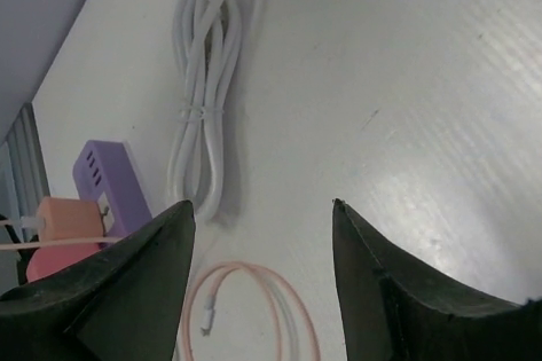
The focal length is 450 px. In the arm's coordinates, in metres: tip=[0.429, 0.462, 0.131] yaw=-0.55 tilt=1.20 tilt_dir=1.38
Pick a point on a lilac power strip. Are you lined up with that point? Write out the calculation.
Lilac power strip: at (103, 174)
Spot straight below the gripper: (415, 222)
Gap right in the image ~ -0.272 m
Gap up in the image ~ 0.047 m
Image right, in the arm's axes = (cos(yaw), sin(yaw)) = (cos(-0.55), sin(-0.55)) = (0.853, -0.523)
Image up, in the arm's axes = (-sin(yaw), cos(yaw)) = (0.523, 0.853)
Move = gap right * image right + gap up * image up = -0.272 * (0.853, -0.523) + 0.047 * (0.523, 0.853) = (-0.207, 0.182) m
New position = tip + move = (0.429, 0.462) + (-0.207, 0.182) = (0.222, 0.644) m
Distance to move = sqrt((-0.207)**2 + 0.182**2) = 0.276 m
Lined up (within 0.02 m)? 0.276 >= 0.02, so no
